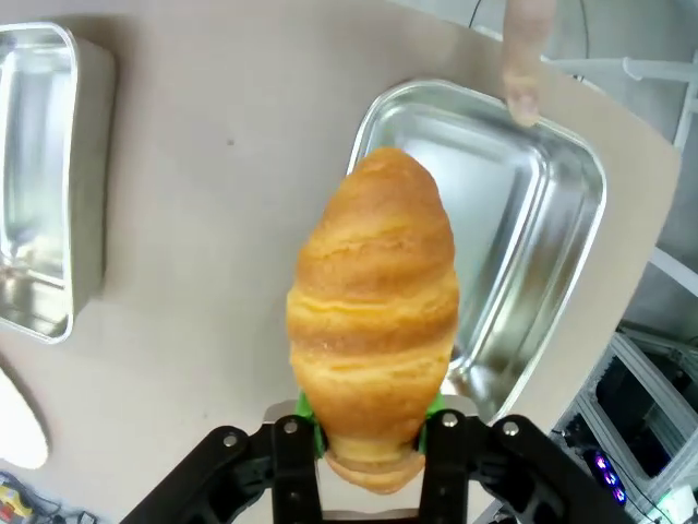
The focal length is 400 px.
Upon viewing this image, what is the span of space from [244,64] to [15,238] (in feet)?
0.710

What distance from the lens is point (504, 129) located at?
0.190 meters

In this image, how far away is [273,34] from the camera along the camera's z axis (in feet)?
0.588

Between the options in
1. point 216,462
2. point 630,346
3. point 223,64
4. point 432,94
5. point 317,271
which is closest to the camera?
point 216,462

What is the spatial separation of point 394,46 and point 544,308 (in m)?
0.163

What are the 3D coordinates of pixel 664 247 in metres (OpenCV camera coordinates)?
(1.255, -0.094, 1.203)

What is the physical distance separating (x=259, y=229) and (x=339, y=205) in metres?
0.123

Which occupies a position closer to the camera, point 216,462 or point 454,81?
point 216,462

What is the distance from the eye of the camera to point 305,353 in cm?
11.4

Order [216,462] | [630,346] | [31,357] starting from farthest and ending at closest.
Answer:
[630,346], [31,357], [216,462]

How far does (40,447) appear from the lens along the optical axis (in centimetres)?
29.9

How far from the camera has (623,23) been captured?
85.5 cm

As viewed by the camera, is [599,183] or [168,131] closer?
[599,183]

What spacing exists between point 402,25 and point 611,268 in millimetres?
215

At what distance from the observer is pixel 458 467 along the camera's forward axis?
3.52 inches

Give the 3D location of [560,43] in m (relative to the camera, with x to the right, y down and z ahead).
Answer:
(0.623, -0.673, 0.905)

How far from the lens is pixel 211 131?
200 mm

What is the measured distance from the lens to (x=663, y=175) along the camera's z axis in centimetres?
21.3

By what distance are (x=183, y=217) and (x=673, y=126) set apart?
158.0cm

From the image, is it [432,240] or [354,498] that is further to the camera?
[354,498]

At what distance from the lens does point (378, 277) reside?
10.5cm

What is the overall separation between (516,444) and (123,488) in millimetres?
435

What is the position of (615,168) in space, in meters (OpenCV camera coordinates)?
(0.176, -0.068, 0.212)
